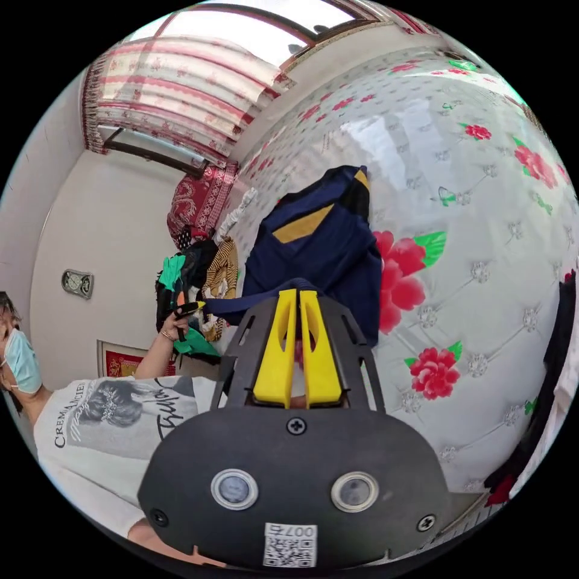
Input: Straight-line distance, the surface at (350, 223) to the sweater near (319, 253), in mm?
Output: 102 mm.
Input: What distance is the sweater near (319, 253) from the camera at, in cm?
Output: 39.7 cm.
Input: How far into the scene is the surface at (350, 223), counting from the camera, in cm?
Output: 34.5 cm.
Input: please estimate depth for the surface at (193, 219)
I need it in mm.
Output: 1460 mm.
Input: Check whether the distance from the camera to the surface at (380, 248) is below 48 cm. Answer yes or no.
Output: Yes.
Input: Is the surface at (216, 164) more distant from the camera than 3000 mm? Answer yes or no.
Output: No.
